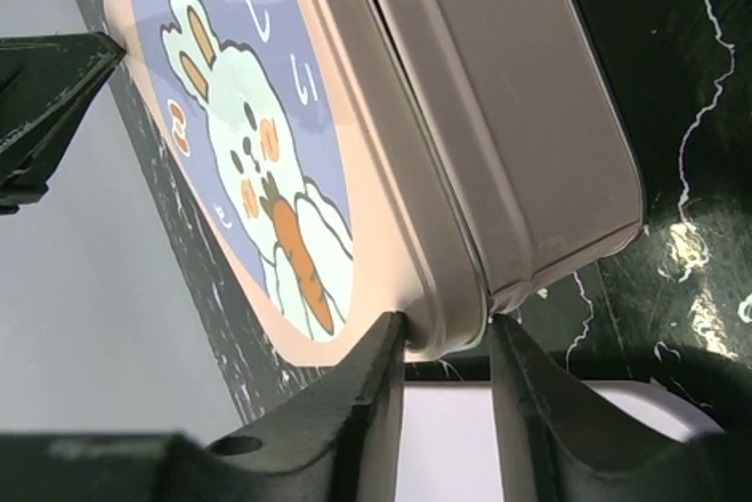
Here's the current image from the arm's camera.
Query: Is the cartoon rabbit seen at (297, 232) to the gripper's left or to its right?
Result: Left.
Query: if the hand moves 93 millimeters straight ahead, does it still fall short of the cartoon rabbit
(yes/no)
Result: No.
